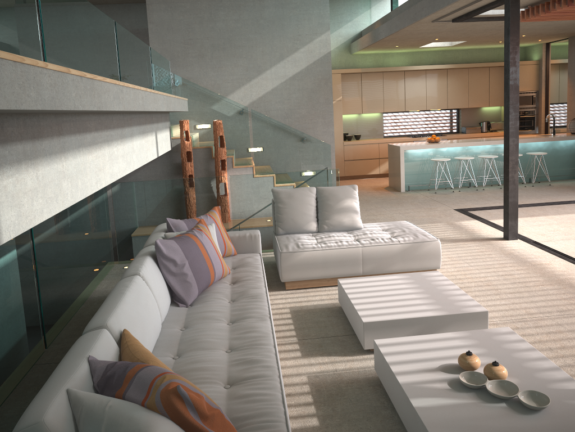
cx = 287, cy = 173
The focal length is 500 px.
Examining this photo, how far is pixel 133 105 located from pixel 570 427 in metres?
3.29

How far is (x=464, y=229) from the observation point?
6.71 meters

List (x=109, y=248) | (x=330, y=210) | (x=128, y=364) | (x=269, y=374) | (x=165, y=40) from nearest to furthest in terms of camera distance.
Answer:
(x=128, y=364) → (x=269, y=374) → (x=330, y=210) → (x=109, y=248) → (x=165, y=40)

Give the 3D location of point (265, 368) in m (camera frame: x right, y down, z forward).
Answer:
(-0.12, 1.01, 2.57)

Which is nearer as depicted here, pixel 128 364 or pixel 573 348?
pixel 128 364

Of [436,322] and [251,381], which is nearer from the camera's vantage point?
[251,381]

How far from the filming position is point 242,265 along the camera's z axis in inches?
170

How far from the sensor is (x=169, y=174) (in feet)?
25.8

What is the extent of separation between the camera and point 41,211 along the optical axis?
263 cm

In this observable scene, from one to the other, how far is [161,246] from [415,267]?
2.54 metres

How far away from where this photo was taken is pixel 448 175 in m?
9.56

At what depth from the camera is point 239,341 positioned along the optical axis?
2.91 meters

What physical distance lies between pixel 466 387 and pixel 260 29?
25.2 feet

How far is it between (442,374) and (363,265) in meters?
2.07

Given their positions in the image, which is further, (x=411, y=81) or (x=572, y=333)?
(x=411, y=81)

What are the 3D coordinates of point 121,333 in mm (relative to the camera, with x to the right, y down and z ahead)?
(-817, 781, 2442)

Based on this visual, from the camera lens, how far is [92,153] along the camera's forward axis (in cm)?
361

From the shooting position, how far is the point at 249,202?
5993mm

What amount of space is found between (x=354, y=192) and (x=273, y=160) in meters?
2.86

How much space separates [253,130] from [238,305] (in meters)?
4.84

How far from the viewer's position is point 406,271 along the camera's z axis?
4.86m

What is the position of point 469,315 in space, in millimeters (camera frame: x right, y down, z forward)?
(1276, 989, 3486)

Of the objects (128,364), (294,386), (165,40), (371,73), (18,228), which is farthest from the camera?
(371,73)
